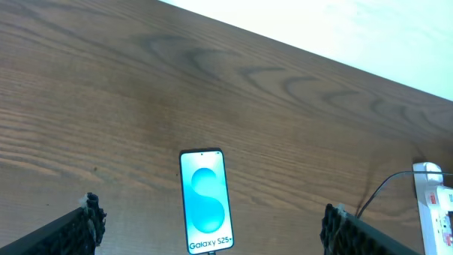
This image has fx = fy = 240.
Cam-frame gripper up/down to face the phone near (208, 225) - down
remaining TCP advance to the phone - 8 in
